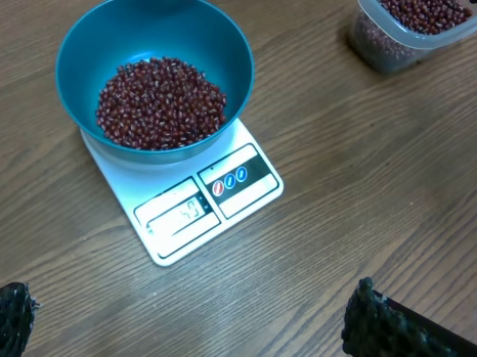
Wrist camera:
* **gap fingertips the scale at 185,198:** 233 mm
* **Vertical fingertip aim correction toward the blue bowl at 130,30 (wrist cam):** up
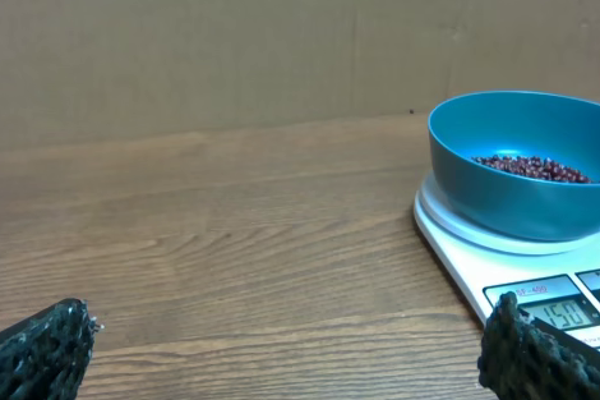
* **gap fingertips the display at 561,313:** 262 mm
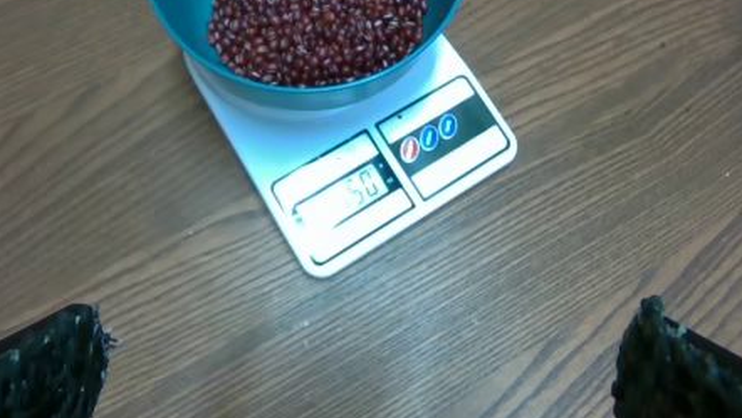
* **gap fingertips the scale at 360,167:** 233 mm
